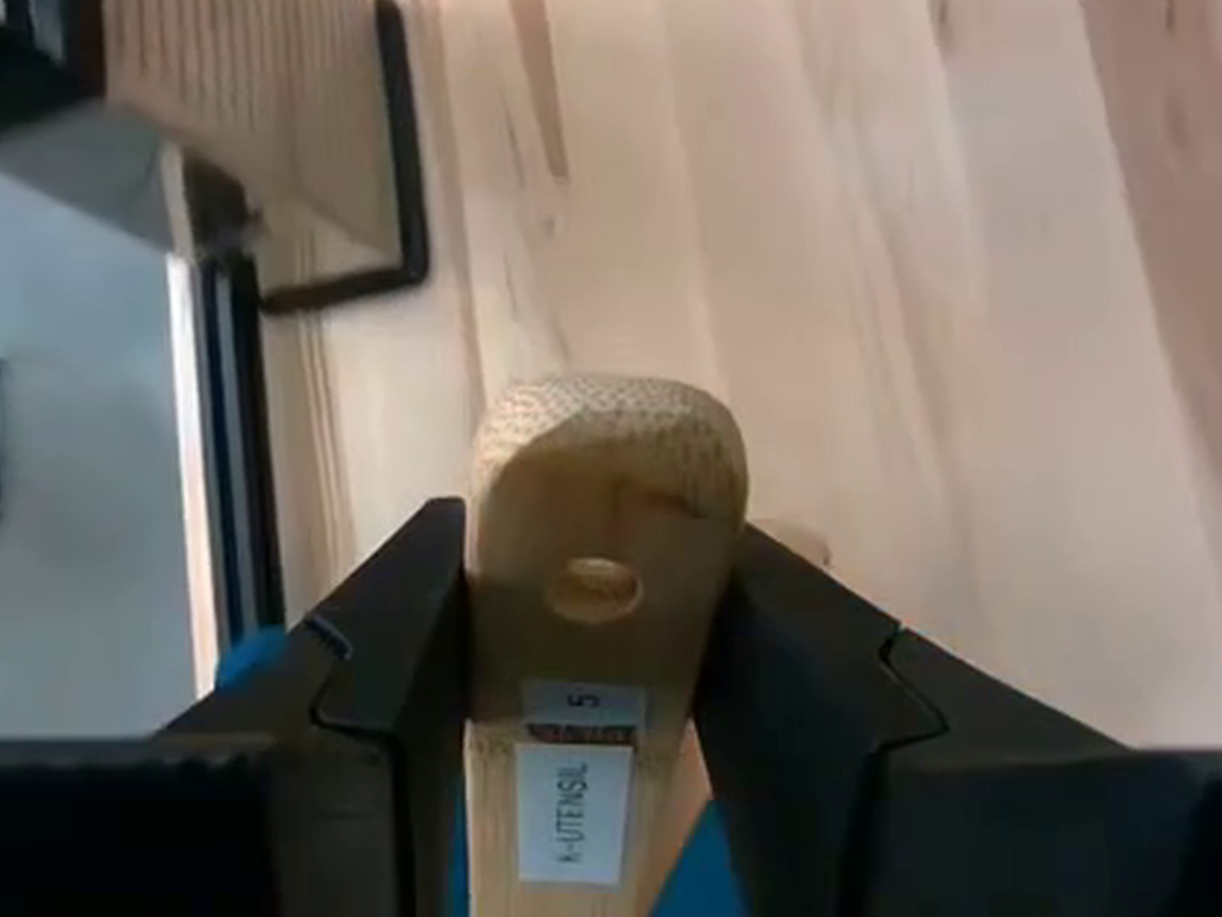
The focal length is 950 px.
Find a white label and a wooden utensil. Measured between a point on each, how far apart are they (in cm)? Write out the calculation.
White label: pixel (569, 774), depth ~ 9.2 cm
Wooden utensil: pixel (608, 490), depth ~ 7.8 cm
Gap in the image plane ~ 2.9 cm
Depth gap = 9.2 - 7.8 = 1.4 cm
Straight-line distance = sqrt(gap in the image plane**2 + depth gap**2) = sqrt(2.9**2 + 1.4**2) = 3.2 cm
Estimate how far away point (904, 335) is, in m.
0.319
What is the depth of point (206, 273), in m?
0.394
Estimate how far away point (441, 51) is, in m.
0.391
